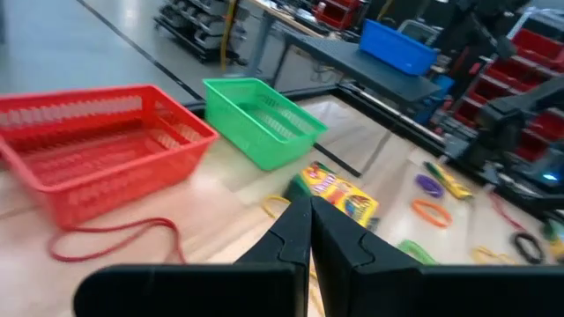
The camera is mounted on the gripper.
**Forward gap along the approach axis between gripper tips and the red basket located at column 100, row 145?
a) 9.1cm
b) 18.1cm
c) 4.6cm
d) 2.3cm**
b) 18.1cm

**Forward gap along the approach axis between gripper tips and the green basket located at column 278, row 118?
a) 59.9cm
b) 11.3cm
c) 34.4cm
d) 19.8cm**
c) 34.4cm

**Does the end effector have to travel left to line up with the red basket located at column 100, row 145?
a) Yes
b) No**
a) Yes

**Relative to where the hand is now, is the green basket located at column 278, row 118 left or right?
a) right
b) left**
b) left

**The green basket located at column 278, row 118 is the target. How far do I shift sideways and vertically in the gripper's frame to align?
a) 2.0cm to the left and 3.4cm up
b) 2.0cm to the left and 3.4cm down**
b) 2.0cm to the left and 3.4cm down

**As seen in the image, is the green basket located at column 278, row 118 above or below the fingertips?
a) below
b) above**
b) above

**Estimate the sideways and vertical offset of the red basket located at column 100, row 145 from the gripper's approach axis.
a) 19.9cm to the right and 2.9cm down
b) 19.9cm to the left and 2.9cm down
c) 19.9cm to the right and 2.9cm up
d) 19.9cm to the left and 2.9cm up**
b) 19.9cm to the left and 2.9cm down

